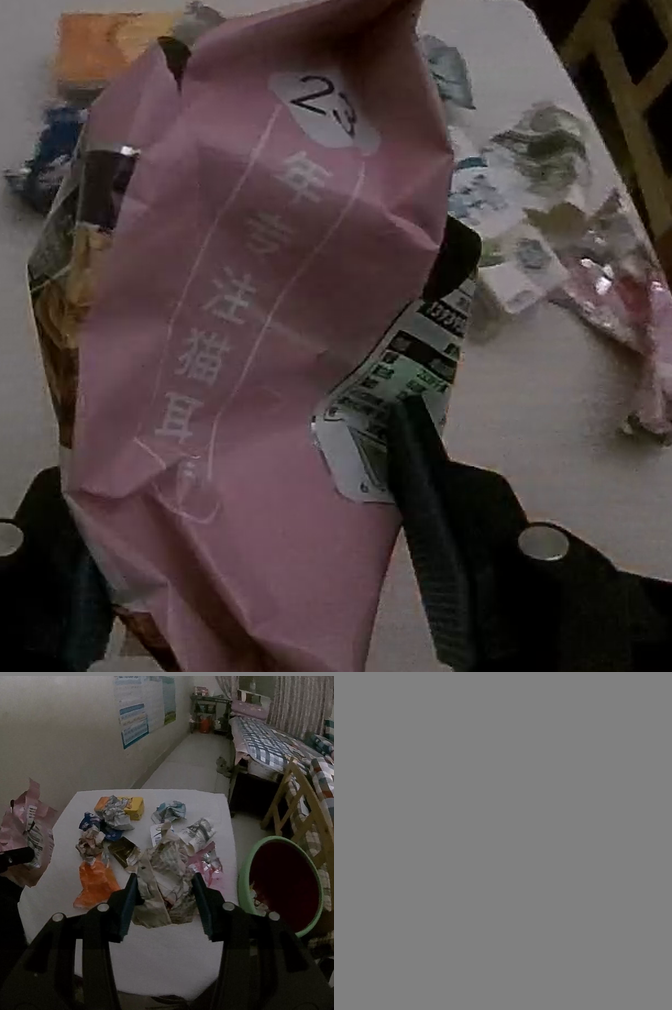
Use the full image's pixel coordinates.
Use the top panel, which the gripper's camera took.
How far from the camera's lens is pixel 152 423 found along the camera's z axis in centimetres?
8.7

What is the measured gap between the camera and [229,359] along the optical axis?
0.306ft

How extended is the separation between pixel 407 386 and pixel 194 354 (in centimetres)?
4.0

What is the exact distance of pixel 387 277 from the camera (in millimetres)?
101

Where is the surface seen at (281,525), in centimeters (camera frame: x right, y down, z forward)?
(-0.7, 2.7, 9.4)

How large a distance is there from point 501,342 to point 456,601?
29.5 centimetres

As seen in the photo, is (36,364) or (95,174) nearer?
(95,174)

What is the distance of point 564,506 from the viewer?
0.334 m

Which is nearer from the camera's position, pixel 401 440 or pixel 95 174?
pixel 95 174

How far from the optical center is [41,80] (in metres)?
0.347

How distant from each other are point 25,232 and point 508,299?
0.244 meters

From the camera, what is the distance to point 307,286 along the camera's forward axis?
9.7 cm

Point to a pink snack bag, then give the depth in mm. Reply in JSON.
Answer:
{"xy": [262, 301], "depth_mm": 94}

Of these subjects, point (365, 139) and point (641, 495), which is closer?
point (365, 139)

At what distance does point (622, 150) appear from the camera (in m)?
0.959

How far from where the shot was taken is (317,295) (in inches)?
3.86

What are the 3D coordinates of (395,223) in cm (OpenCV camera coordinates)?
(0.9, -1.6, 9.7)

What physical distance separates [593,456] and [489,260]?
0.124 meters
